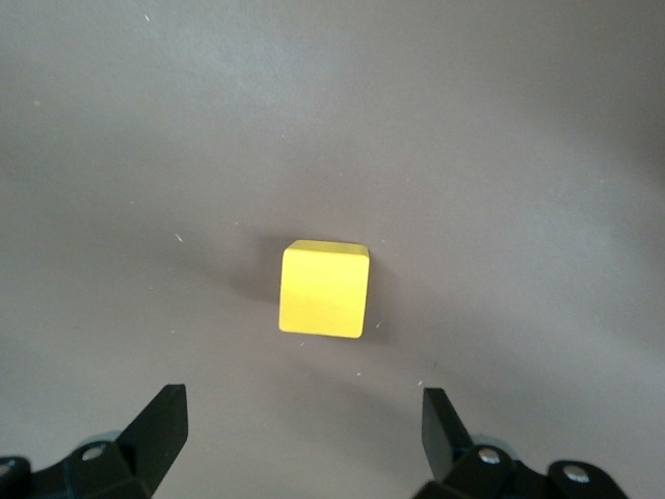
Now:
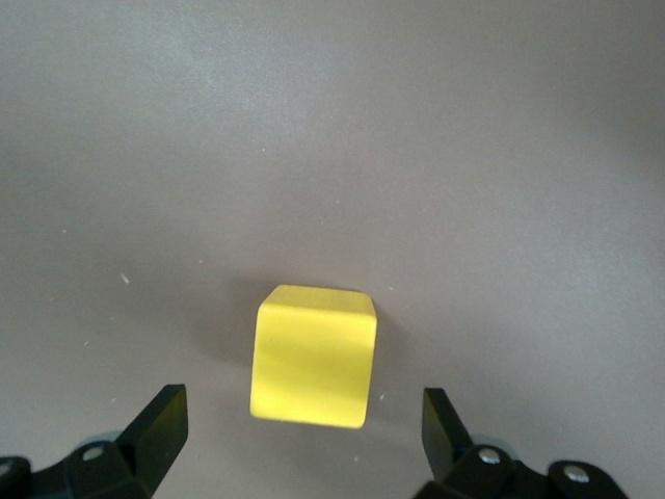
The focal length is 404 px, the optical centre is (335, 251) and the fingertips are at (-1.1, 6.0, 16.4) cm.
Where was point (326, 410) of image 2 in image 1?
[333, 325]
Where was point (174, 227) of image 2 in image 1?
[214, 197]
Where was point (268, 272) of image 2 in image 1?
[288, 230]
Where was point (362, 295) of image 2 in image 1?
[360, 247]
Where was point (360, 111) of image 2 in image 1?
[356, 104]
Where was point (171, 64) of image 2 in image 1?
[211, 71]
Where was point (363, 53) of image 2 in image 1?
[358, 58]
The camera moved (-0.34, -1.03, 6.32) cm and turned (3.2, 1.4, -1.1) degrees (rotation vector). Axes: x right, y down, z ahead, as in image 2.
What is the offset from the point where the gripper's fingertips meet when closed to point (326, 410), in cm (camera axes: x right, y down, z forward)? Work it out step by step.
In image 1: (333, 325)
Lens distortion: small
Corrected for the turn = (333, 325) rotated by (-3.2, -1.4, 1.1) degrees = (321, 348)
Shift in y = 348 - 410 = -62 px
Pixels from centre = 348 - 251 = 97 px
Depth = (focal length * move down - pixels from centre * move ahead) / shift = (404 * (-1.03) - 97 * 6.32) / (-62) = (-416.12 - 613.04) / (-62) = -1029.16 / (-62) = 16.6 cm
Right of the camera = (x - centre x) * depth / focal length = (326 - 335) * 16.6 / 404 = -0.4 cm
Down from the camera = (y - centre y) * depth / focal length = (410 - 251) * 16.6 / 404 = 6.5 cm
Offset = (right, down, depth) - fingertips = (-0.4, 6.5, 16.6) - (-1.1, 6.0, 16.4) = (0.7, 0.5, 0.2) cm
Would the fingertips close on that exact spot? yes
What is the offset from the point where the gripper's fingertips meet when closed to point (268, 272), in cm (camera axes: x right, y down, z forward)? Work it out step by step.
In image 1: (288, 230)
Lens distortion: small, but the point shifts too little to triangulate reliably
Depth by eye: about 20.9 cm
Right of the camera = (x - centre x) * depth / focal length = (268 - 335) * 20.9 / 404 = -3.5 cm
Down from the camera = (y - centre y) * depth / focal length = (272 - 251) * 20.9 / 404 = 1.1 cm
Offset = (right, down, depth) - fingertips = (-3.5, 1.1, 20.9) - (-1.1, 6.0, 16.4) = (-2.4, -4.9, 4.5) cm
Would the fingertips close on that exact spot? no
